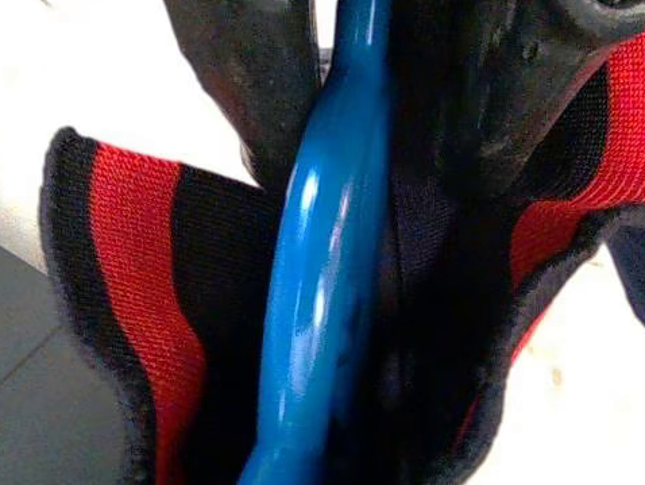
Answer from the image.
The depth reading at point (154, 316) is 7.3 cm.
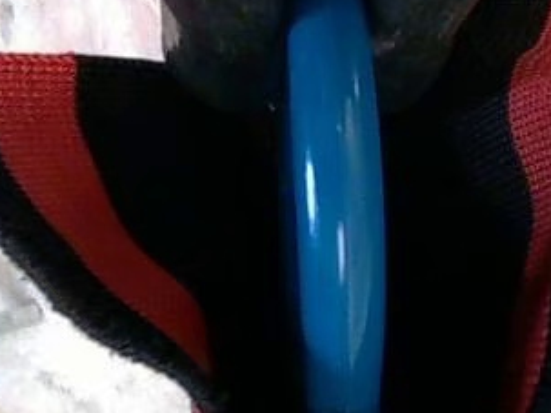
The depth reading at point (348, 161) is 7.0 cm.
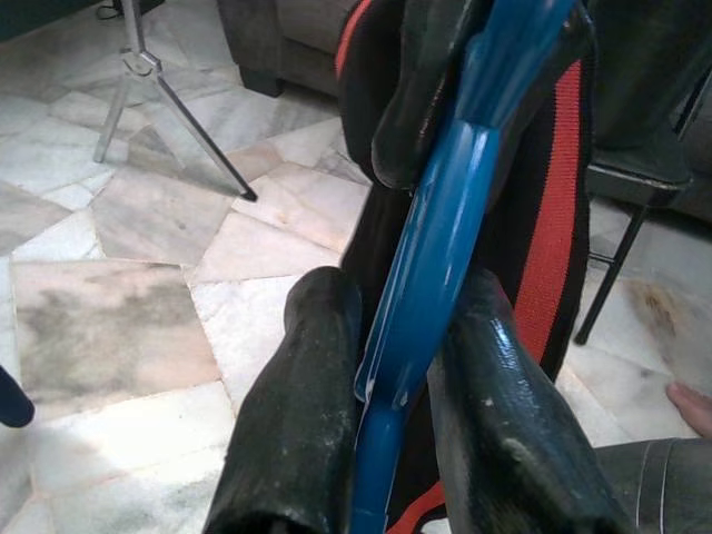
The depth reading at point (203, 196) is 111.1 cm.
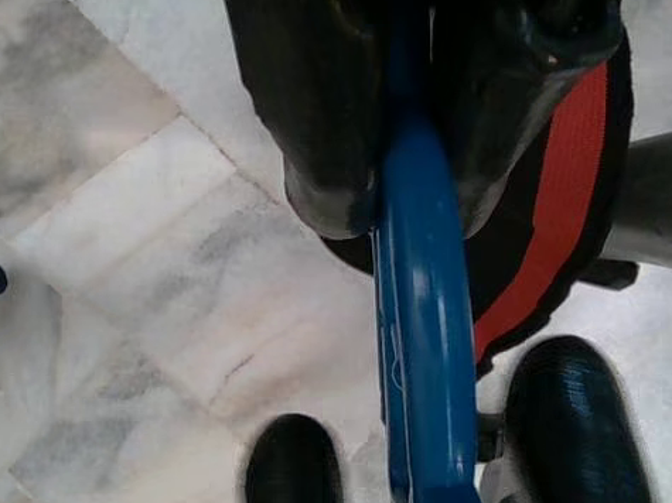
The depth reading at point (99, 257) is 80.0 cm.
